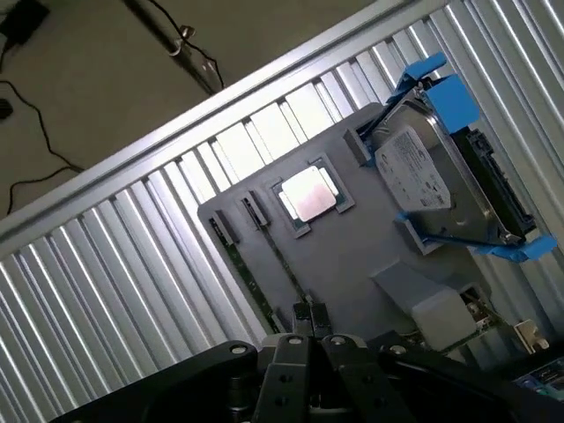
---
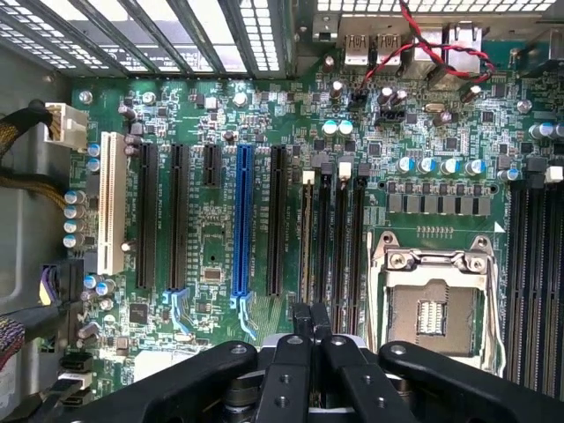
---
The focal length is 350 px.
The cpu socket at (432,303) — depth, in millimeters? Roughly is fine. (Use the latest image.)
~206 mm.
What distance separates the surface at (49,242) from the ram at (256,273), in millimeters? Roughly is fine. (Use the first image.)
~222 mm.
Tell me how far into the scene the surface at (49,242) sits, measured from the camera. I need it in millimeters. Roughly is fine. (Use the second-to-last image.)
~361 mm.
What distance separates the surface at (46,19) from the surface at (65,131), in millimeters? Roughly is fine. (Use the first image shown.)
~405 mm.
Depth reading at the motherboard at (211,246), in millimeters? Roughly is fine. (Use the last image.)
~217 mm.
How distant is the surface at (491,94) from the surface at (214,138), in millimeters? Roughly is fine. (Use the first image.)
~272 mm.
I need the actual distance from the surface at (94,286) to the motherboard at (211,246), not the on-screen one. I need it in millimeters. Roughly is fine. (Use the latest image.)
~77 mm.
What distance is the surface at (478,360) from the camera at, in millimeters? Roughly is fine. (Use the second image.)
~202 mm.
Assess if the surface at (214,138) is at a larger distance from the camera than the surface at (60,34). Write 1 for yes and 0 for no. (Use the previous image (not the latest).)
0
